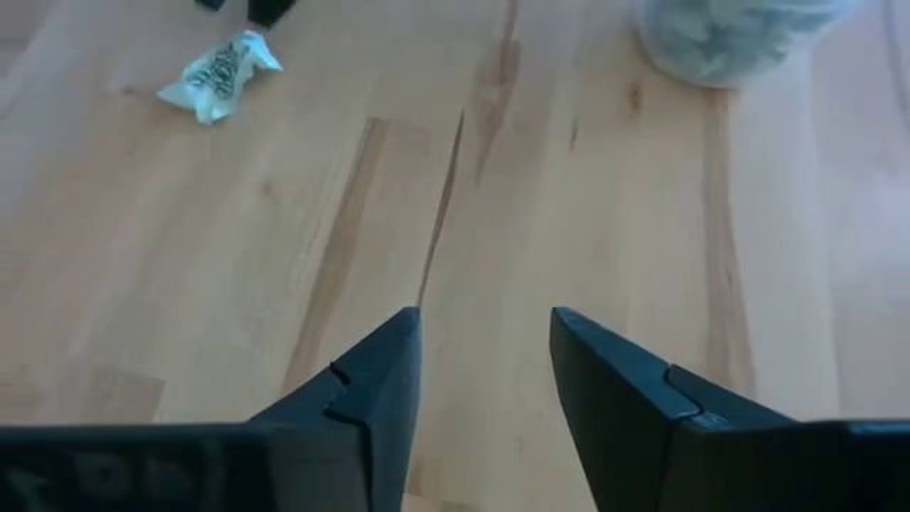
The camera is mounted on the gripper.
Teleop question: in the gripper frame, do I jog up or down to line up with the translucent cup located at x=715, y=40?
up
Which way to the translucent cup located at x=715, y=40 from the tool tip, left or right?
right
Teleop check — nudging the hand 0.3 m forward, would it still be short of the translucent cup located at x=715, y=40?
no
